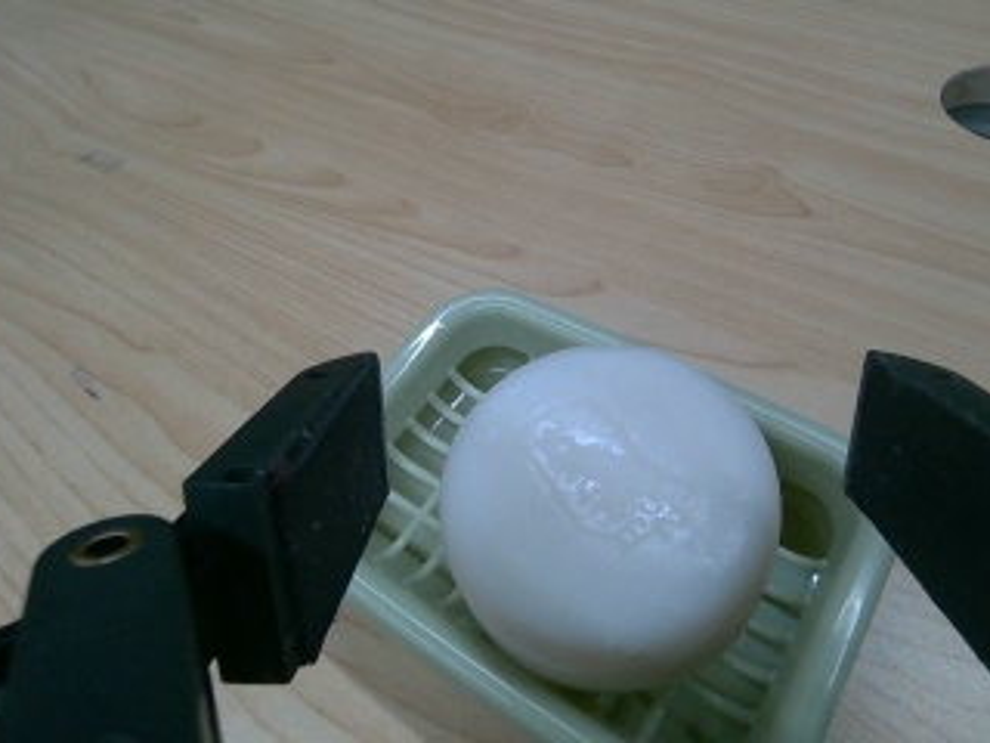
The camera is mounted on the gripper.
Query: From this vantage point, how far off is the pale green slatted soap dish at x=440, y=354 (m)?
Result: 0.175 m
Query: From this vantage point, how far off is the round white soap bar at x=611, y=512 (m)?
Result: 0.119 m
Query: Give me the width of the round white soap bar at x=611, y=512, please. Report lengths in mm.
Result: 63 mm
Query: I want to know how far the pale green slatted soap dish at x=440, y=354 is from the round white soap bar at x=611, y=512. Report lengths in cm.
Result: 7.5 cm
